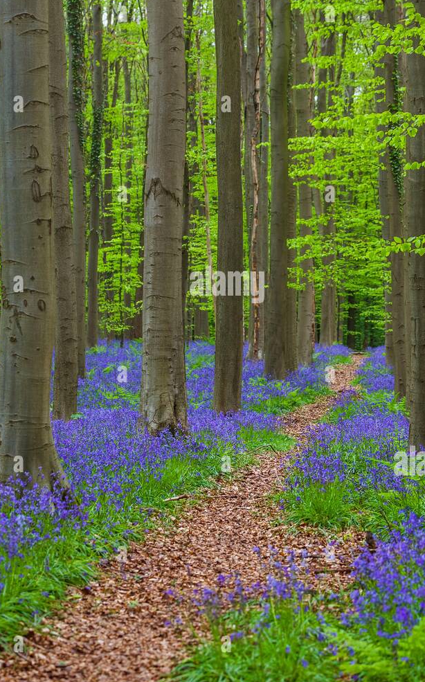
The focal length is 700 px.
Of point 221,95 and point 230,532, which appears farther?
point 221,95

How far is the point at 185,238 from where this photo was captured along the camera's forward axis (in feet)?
73.1

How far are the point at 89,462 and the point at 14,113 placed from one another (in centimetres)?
371

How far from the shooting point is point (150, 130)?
9271 mm

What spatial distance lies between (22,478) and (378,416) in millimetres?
7112

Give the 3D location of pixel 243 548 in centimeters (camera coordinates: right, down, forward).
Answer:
(28, 189, 644)

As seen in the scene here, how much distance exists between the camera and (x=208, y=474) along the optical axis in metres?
8.67

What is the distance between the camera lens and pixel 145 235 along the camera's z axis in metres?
9.27

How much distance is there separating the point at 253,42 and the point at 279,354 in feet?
26.5

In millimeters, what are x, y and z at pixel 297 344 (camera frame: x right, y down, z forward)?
(2684, 103, 22043)

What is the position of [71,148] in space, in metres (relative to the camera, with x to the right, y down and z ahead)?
(-2.84, -3.88, 14.00)

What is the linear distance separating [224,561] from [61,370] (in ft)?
18.7

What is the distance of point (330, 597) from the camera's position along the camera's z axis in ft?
16.0

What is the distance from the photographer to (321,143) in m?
14.1

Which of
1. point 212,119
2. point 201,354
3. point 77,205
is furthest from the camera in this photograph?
point 212,119

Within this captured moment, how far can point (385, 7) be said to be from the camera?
1300cm

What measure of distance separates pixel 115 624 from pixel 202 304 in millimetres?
29806

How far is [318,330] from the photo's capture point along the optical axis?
183ft

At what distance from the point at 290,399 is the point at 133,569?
899cm

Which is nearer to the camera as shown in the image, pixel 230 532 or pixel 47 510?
pixel 47 510

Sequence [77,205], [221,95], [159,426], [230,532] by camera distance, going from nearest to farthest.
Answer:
1. [230,532]
2. [159,426]
3. [221,95]
4. [77,205]

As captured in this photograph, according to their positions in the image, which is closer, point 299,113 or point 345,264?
point 299,113

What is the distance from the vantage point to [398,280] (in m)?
14.6
